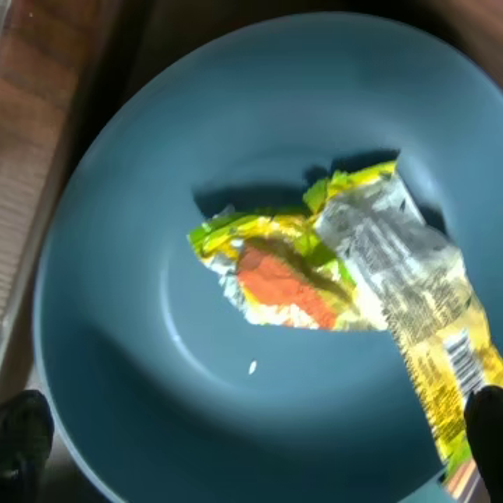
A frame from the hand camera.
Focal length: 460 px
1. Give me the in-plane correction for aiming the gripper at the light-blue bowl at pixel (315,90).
right 22 millimeters, then up 51 millimeters
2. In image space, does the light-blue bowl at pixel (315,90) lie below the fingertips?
no
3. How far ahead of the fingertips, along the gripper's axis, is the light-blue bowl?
approx. 116 millimeters
